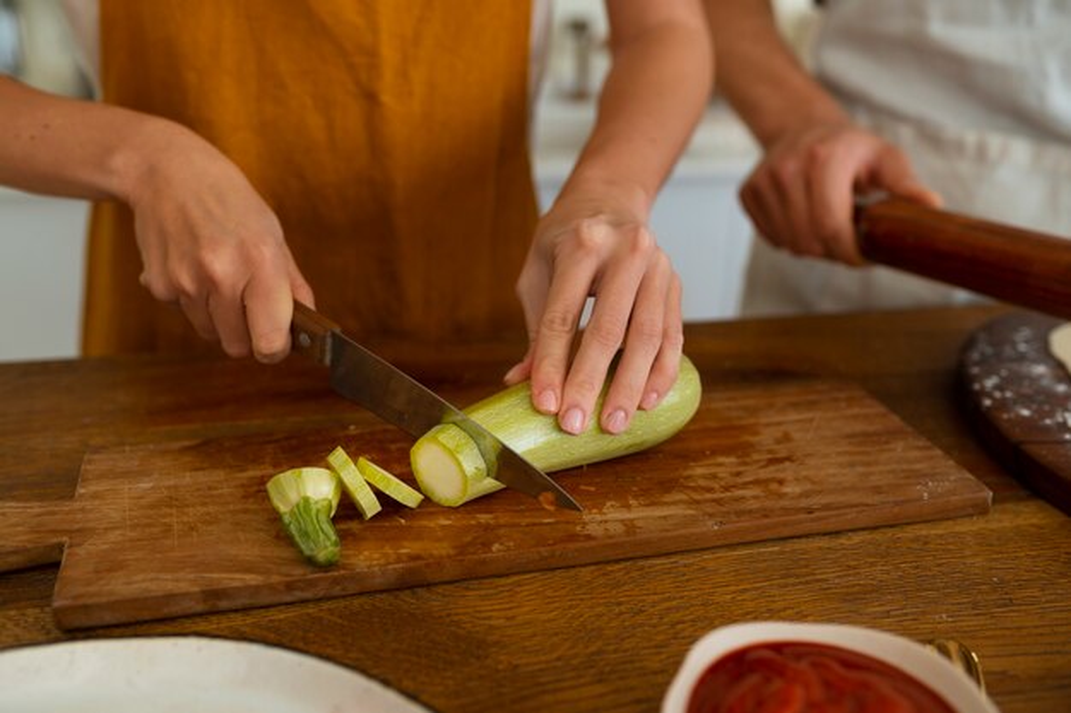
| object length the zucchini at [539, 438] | 17 centimetres |
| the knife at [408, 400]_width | 3 centimetres |
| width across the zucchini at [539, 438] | 5 centimetres |
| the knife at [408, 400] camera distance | 98 centimetres |
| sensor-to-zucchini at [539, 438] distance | 98 centimetres |
